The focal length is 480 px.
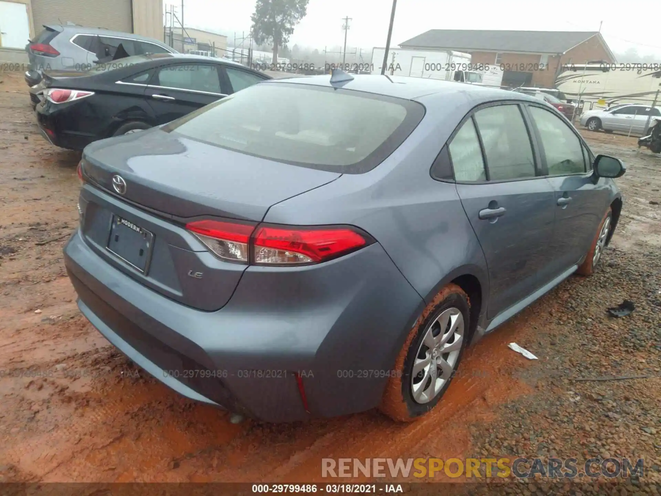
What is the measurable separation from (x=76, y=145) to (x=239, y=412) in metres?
5.05

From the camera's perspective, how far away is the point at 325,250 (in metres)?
1.75

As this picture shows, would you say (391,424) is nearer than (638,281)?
Yes

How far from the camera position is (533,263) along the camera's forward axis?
10.1 feet

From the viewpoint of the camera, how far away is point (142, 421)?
7.68ft

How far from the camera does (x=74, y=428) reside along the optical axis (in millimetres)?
2270

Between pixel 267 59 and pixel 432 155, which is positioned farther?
pixel 267 59

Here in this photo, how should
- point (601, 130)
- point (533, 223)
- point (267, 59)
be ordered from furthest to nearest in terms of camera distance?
1. point (267, 59)
2. point (601, 130)
3. point (533, 223)

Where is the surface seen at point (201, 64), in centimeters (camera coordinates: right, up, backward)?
(-178, 253, -661)

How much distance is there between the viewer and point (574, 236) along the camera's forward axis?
11.9 feet

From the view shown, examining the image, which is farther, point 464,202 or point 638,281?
point 638,281

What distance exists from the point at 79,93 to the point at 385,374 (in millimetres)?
5341

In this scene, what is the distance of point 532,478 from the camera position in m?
2.24

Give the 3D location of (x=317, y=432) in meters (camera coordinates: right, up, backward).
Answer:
(-0.07, -0.92, -2.39)

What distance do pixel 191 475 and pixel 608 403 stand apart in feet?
7.66

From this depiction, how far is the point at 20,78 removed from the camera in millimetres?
18062

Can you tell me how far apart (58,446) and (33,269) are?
2.00 meters

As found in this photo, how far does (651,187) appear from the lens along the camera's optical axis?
32.3 feet

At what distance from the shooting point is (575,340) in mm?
3459

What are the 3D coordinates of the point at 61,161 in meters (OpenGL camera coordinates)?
(-3.80, 1.22, -6.74)

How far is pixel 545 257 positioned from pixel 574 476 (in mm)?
1429

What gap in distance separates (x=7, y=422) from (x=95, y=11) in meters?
24.1

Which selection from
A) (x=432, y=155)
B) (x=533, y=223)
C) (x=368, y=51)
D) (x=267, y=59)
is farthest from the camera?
(x=368, y=51)
